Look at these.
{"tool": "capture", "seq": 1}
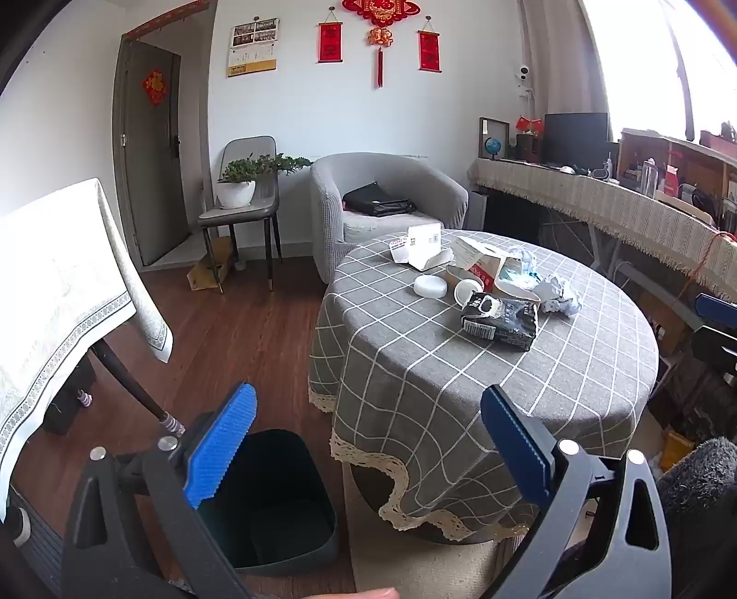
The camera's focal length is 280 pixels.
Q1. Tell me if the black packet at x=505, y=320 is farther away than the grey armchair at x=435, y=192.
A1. no

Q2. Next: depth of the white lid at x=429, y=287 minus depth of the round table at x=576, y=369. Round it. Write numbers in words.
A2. eleven centimetres

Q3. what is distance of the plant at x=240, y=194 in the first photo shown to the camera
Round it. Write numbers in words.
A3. one hundred twenty-nine centimetres

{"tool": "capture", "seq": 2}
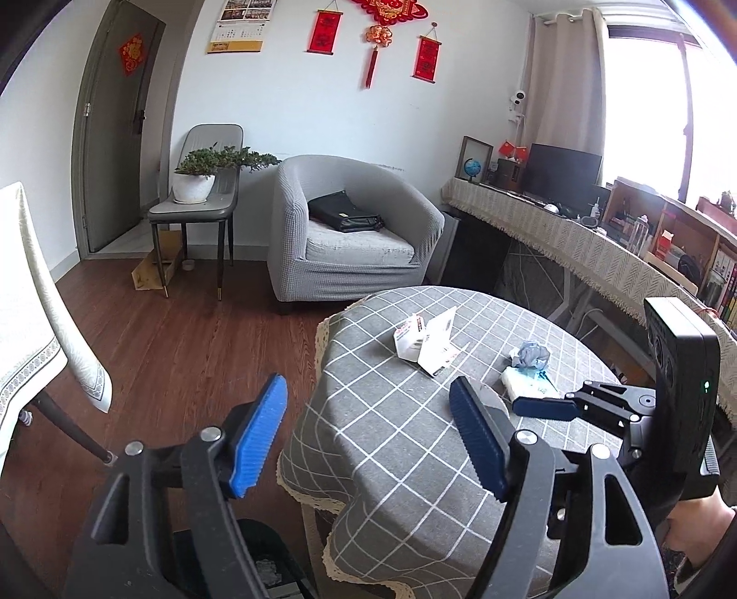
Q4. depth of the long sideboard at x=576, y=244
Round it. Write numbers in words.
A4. eighty-four centimetres

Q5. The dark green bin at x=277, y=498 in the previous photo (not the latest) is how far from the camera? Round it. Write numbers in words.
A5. fifty-one centimetres

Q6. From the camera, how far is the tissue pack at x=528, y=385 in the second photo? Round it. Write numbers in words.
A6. twenty-eight centimetres

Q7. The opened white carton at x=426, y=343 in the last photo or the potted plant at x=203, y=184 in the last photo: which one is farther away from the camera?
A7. the potted plant

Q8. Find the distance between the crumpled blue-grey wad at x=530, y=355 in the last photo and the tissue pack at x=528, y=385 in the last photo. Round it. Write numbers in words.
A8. four centimetres

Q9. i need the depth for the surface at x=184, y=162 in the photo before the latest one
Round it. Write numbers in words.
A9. two hundred ten centimetres

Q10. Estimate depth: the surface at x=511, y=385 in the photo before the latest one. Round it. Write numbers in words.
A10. nineteen centimetres

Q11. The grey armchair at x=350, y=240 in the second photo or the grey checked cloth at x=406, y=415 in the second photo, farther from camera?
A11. the grey armchair

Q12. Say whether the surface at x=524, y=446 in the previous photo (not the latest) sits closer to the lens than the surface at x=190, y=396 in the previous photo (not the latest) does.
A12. yes

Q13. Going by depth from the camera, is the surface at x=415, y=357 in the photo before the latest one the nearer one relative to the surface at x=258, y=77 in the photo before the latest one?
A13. yes

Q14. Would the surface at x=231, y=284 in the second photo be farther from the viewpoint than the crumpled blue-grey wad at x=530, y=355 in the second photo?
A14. yes

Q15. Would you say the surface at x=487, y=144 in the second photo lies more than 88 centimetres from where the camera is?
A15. yes

